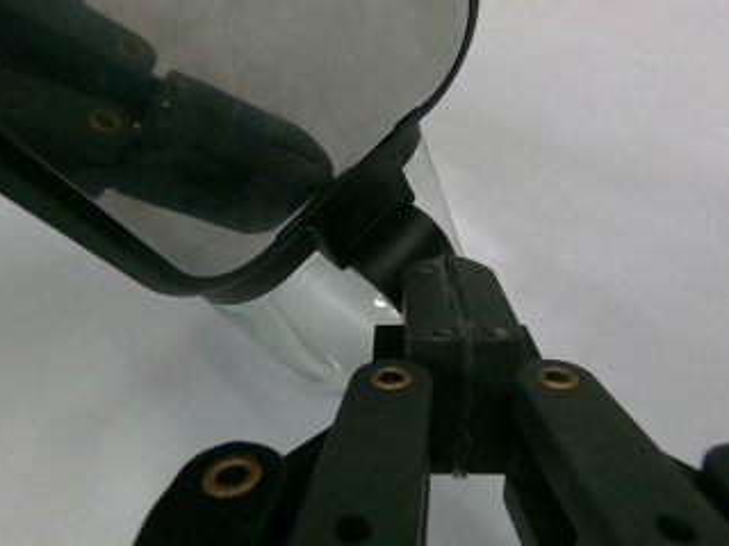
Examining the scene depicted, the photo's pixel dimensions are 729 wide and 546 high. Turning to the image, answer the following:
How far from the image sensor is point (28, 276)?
0.282 meters

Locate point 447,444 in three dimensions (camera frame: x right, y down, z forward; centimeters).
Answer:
(1.4, 2.8, 7.9)

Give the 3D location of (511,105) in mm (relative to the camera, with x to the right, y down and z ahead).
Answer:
(67, -76, 219)

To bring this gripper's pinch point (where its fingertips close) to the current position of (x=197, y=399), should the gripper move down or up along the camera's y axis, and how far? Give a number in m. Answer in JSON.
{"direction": "down", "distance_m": 0.040}

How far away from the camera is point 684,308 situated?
14.2 cm

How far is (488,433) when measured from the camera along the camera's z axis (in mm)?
77

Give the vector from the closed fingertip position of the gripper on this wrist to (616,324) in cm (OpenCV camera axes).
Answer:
(6.0, 0.7, 3.6)

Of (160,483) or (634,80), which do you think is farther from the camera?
(634,80)

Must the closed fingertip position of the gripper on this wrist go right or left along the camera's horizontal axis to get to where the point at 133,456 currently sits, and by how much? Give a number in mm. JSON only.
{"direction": "left", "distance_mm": 103}

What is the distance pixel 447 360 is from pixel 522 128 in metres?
0.163

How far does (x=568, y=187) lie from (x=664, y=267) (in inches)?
1.87

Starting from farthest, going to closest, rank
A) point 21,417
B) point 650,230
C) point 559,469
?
point 21,417 > point 650,230 > point 559,469

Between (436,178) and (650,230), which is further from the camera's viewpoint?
(436,178)

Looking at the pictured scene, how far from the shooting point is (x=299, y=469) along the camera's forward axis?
2.42 inches

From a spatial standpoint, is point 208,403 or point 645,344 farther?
point 208,403

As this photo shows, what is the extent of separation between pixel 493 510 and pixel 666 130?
152 millimetres

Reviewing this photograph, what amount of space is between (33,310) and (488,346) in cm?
26.5

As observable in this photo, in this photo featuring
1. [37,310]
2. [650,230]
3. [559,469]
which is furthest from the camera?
[37,310]

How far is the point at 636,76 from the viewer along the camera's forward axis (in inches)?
7.90

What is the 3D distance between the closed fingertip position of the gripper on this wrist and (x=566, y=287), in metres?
0.070

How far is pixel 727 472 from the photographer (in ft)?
0.173

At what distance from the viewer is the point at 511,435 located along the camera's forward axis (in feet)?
0.250

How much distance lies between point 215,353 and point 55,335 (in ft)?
0.316

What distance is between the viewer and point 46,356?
0.239 metres

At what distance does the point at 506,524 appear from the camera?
12.9 cm

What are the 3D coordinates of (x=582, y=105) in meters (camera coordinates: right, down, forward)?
(0.093, -0.071, 0.203)

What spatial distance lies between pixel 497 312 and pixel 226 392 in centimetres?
13.7
